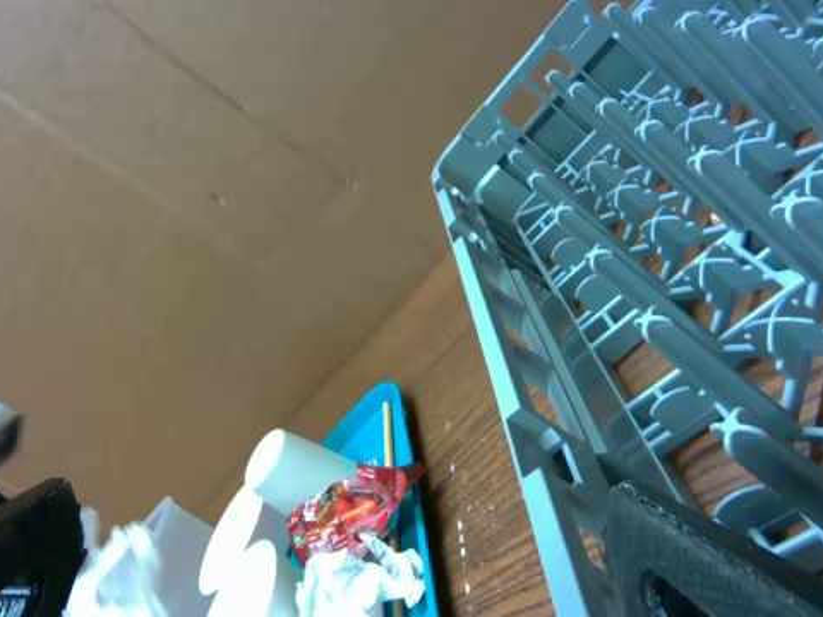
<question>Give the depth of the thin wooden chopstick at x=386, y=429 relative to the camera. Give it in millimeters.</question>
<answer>473mm</answer>
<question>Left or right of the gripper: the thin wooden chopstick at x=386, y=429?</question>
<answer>right</answer>
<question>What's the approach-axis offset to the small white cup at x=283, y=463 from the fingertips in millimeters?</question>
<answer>294mm</answer>
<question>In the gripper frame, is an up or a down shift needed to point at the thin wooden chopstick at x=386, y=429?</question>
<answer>down</answer>
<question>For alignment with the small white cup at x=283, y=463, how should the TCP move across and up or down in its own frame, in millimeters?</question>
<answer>left: 50mm, then down: 239mm</answer>
